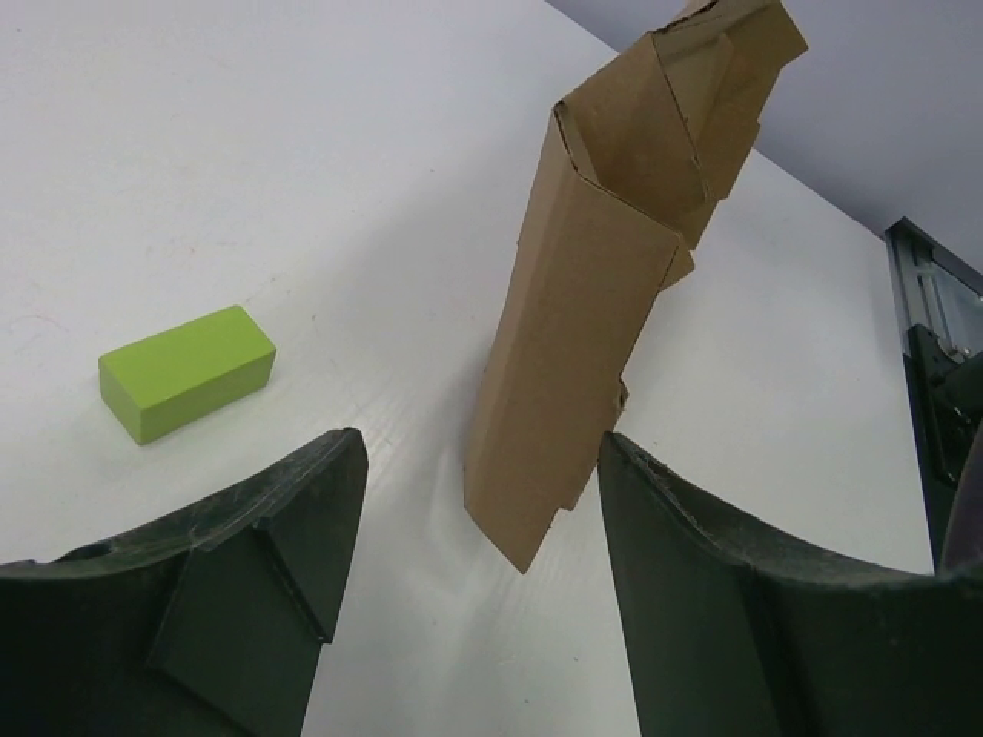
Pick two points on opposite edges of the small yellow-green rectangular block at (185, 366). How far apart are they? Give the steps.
Actual size ≈ 3.1 cm
Opposite edges: (168, 330), (208, 412)
Size in pixels = √((208 - 168)² + (412 - 330)²) = 91 px
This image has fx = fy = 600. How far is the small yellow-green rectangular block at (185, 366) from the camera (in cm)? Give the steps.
Depth = focal length × actual size / size in pixels = 600 × 3.1 / 91 = 20.4 cm
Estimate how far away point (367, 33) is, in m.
0.434
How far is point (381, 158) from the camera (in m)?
0.354
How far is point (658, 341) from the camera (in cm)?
36.4
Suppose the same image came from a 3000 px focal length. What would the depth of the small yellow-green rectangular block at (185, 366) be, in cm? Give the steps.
Depth = focal length × actual size / size in pixels = 3000 × 3.1 / 91 = 102.2 cm
